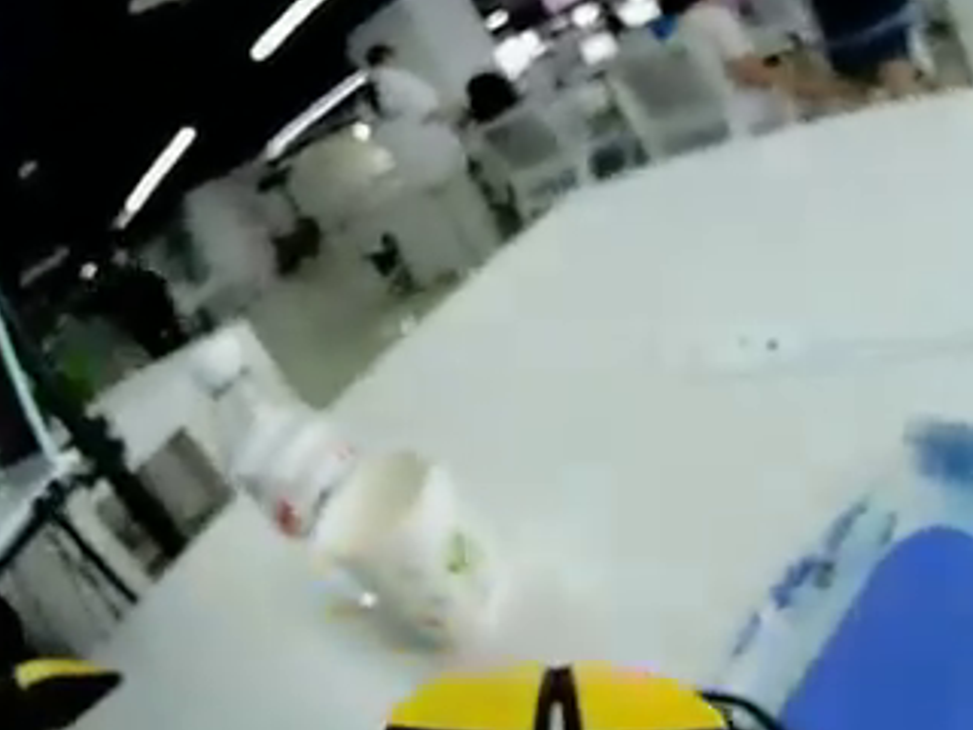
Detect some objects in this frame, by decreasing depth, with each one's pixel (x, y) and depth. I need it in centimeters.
1. white office chair: [524, 150], 313.4 cm
2. white office chair: [661, 89], 248.6 cm
3. white plastic bottle: [275, 445], 31.0 cm
4. white paper cup: [399, 527], 26.0 cm

